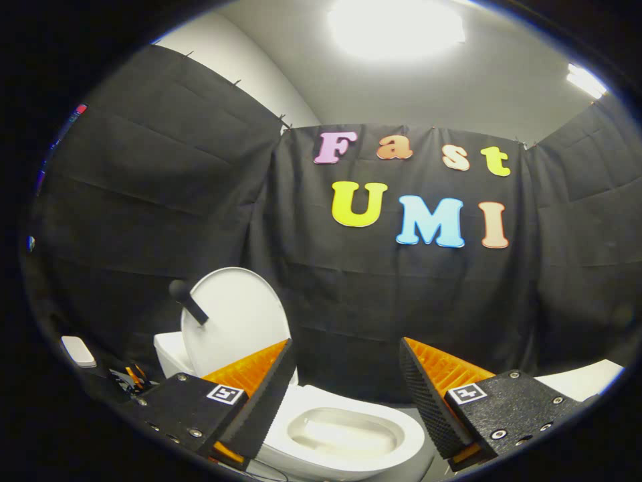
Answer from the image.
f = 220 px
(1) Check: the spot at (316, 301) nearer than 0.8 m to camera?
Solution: nope
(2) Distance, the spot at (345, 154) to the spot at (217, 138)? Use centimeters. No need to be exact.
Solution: 91 cm
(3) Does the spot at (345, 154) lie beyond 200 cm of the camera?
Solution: nope
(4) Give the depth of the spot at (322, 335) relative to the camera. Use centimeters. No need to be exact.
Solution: 110 cm
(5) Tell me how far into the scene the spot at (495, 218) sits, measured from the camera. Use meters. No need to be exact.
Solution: 0.99 m
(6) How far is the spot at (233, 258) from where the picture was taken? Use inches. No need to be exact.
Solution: 49 in
